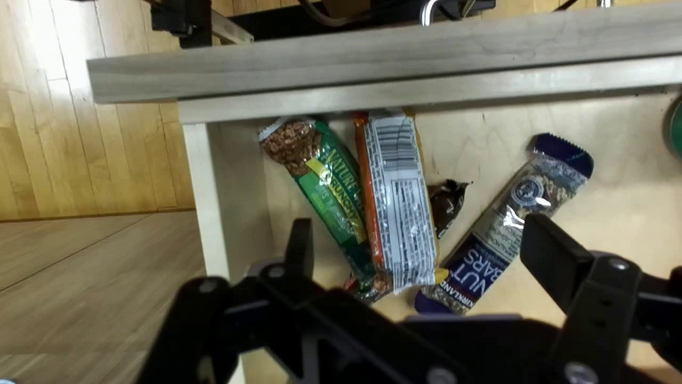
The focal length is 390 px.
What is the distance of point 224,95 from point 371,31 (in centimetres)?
7.8

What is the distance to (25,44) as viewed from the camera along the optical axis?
39.38 inches

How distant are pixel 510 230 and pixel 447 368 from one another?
0.231 m

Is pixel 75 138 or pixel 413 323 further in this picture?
pixel 75 138

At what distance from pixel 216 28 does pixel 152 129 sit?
81.6 cm

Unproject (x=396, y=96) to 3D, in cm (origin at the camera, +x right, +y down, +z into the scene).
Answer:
(2.6, -4.7, 19.5)

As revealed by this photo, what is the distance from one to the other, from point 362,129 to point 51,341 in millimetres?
431

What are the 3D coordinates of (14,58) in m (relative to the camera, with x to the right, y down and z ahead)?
(-0.849, -0.345, 1.010)

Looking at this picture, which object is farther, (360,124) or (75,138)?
(75,138)

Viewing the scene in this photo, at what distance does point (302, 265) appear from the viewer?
125 mm

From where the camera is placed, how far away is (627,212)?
0.286m

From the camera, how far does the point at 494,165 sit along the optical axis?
0.940 ft

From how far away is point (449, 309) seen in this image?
0.292m

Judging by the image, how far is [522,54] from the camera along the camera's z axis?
182 millimetres

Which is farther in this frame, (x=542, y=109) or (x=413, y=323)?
(x=542, y=109)

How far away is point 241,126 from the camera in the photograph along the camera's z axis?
25.8 cm

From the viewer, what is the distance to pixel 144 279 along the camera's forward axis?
583 millimetres

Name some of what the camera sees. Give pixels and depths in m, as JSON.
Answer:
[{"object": "small brown wrapper", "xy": [445, 205], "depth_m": 0.273}, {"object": "barcode-side-up wrapped bar", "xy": [402, 202], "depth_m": 0.238}, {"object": "kirkland nut bar", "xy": [493, 239], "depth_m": 0.282}, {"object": "pulled-out wooden drawer", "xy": [208, 213], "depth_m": 0.214}]
